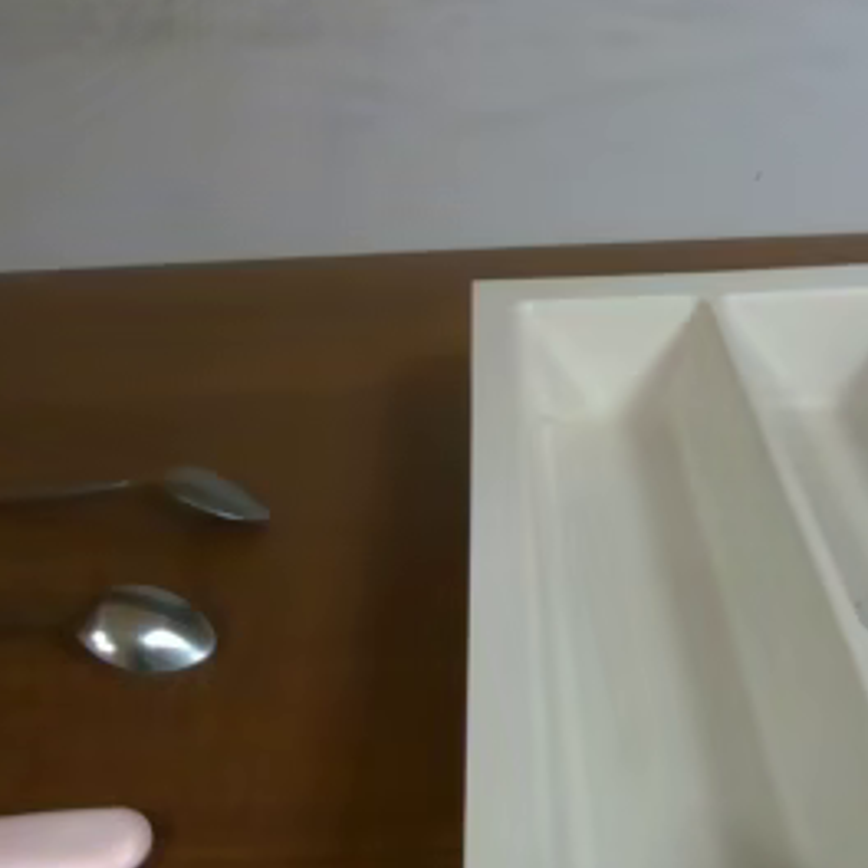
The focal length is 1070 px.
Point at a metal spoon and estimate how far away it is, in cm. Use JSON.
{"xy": [146, 632], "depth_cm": 32.7}
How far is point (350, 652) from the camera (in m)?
0.33
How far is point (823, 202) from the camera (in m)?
0.56
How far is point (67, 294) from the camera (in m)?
0.56
